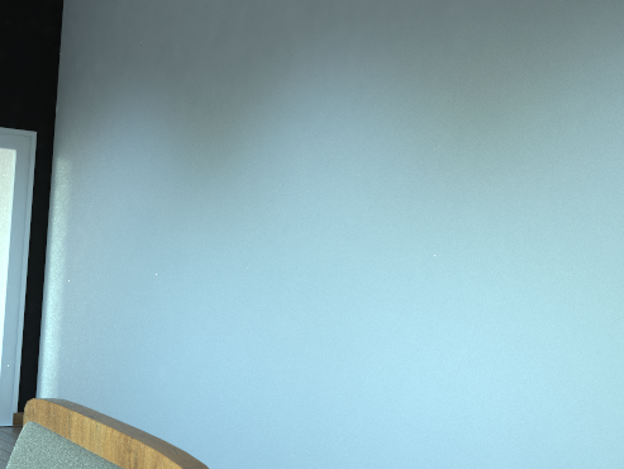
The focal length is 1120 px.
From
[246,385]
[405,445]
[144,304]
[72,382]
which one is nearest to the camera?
[405,445]

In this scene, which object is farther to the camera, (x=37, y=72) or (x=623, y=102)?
(x=37, y=72)

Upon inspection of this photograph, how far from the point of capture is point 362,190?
537cm

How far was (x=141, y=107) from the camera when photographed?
23.7 ft

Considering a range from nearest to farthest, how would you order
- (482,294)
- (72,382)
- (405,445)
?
1. (482,294)
2. (405,445)
3. (72,382)

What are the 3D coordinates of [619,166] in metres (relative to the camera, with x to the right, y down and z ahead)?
(1.13, -0.25, 4.19)

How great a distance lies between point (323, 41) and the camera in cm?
570

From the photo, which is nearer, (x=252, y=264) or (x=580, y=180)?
(x=580, y=180)

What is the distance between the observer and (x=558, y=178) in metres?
4.42

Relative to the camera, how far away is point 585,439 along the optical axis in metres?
4.24

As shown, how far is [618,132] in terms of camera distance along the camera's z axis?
4205 mm

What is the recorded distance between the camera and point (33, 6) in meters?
8.19

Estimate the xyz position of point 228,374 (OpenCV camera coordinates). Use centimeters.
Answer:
(-46, 77, 619)

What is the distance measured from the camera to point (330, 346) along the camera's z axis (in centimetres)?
548

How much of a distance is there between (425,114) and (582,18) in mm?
914

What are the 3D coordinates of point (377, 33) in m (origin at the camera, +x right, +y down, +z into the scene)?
(0.31, -0.96, 5.35)

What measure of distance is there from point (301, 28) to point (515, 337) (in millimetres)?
2163

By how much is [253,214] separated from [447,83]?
1.57 meters

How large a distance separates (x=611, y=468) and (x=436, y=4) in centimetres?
215

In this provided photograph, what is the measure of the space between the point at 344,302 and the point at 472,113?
1.16 meters

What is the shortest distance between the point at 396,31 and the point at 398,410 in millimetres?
1743

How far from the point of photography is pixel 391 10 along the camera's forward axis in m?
5.28

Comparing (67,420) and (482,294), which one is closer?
(67,420)
